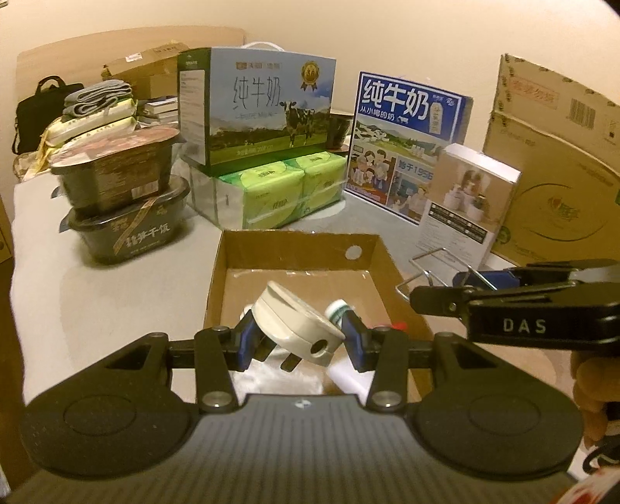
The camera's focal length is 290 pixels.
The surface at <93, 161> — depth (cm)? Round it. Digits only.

28

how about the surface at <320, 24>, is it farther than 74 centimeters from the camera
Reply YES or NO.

YES

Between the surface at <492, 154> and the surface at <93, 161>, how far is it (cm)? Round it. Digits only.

64

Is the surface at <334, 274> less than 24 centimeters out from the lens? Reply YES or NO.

NO

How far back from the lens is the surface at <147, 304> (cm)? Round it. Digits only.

32

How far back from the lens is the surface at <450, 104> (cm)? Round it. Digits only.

42

